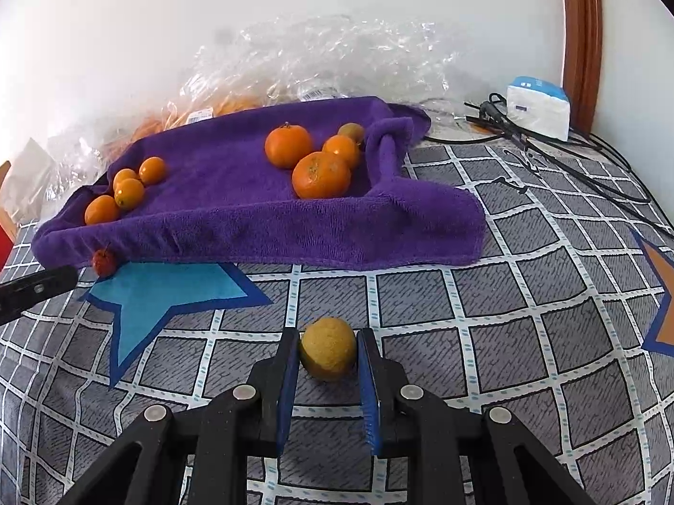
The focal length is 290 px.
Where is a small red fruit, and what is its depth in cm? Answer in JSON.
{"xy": [104, 262], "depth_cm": 18.2}
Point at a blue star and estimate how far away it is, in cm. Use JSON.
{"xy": [165, 295], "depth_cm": 17.2}
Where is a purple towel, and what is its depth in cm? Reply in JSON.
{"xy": [246, 229], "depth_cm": 16.5}
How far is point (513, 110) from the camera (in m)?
0.284
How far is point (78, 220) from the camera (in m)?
0.229
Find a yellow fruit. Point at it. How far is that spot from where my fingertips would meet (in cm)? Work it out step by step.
Where the fingertips would meet: at (330, 342), depth ≈ 12.9 cm
Yellow fruit: at (328, 348), depth ≈ 10.6 cm
Forward = object depth − fingertip depth = 10.6 − 12.9 = -2.3 cm
Right of the fingertips ≈ -0.1 cm
Down from the fingertips ≈ -0.5 cm
Total distance = √(forward² + right² + down²) = √((-2.3)² + (-0.1)² + (-0.5)²) = 2.4 cm
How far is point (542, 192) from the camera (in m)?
0.190
